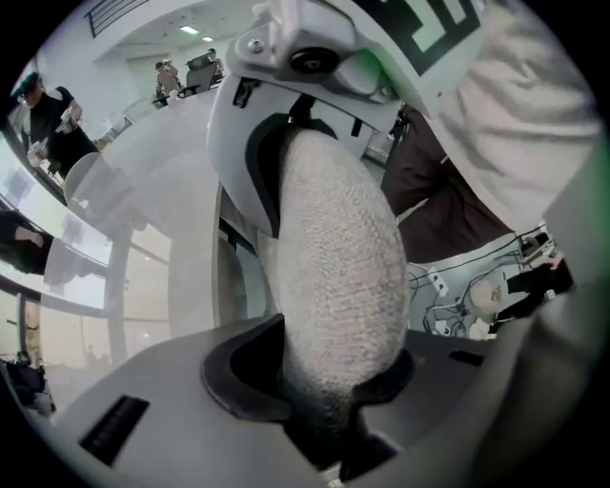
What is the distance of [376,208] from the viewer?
0.352ft

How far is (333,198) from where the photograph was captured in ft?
0.36

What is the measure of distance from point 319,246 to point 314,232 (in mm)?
12

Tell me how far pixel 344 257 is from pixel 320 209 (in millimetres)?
42

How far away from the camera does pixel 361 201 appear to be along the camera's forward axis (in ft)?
0.35

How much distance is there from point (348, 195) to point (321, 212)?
0.03 metres

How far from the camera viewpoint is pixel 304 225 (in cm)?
11.5

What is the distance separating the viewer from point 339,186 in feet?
0.36

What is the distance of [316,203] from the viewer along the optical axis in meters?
0.11

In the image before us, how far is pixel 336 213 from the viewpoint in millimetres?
108

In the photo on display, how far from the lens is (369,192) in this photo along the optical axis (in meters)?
0.11

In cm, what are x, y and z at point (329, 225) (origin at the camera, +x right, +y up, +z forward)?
(1.9, 1.4, 10.9)

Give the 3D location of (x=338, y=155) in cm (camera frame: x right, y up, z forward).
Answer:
(2.9, 7.6, 11.1)

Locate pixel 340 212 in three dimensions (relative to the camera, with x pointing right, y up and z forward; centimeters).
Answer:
(2.7, 2.4, 10.7)

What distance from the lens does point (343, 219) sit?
107mm
